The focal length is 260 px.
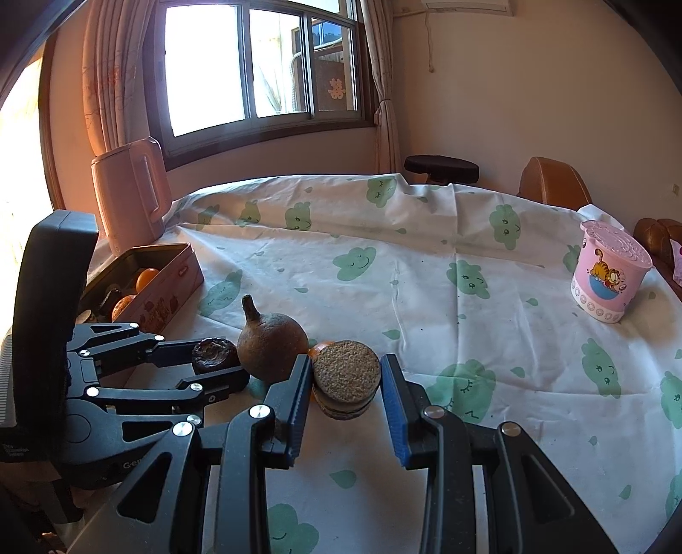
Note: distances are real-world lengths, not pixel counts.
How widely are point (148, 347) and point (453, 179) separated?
1989 mm

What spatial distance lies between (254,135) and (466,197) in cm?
134.4

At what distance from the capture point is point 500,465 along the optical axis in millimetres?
52

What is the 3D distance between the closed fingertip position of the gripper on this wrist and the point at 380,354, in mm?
60

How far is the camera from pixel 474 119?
1.66 meters

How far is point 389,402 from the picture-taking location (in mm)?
94

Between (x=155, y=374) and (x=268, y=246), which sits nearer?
(x=155, y=374)

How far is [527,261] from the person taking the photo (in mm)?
264

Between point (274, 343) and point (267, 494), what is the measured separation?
9.0 cm

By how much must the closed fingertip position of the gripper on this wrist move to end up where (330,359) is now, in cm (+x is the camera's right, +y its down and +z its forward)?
(-0.7, -0.6, -1.0)

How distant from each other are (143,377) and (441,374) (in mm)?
238

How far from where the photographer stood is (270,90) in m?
1.23

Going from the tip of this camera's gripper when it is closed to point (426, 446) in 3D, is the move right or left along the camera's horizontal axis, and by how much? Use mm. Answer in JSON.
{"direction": "right", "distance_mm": 23}

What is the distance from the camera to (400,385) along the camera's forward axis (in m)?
0.09

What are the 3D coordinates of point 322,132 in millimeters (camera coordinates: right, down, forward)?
(-146, -1127, 1575)

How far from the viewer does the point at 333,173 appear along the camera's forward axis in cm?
180.5

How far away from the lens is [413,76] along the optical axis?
170.4cm

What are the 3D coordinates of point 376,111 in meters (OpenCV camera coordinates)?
(0.280, -1.579, 1.856)

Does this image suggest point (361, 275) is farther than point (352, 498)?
Yes

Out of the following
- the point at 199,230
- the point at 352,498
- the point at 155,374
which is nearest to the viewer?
the point at 352,498

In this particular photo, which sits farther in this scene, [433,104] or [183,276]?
[433,104]

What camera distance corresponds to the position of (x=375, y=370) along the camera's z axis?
116 millimetres

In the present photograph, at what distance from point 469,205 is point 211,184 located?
4.159ft

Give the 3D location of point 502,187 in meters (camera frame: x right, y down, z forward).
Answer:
(1.387, -0.928, 1.850)

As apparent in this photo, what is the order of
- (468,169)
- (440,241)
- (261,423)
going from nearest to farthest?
(261,423) < (440,241) < (468,169)

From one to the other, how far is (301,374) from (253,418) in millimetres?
32

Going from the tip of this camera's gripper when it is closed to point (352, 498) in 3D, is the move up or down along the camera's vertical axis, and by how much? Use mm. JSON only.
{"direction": "down", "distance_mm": 69}
